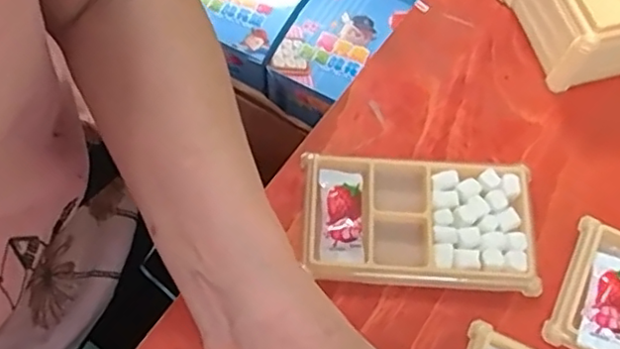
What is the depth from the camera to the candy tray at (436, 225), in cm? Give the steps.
Edge pixels: (304, 219), (532, 231)
Real span across the line of sight ≈ 13.5 cm
Span in the image = √((532 - 304)² + (231 - 219)²) = 228 px
Focal length ≈ 620 px
Depth = focal length · real span / span in the image = 620 · 13.5 / 228 = 36.7 cm
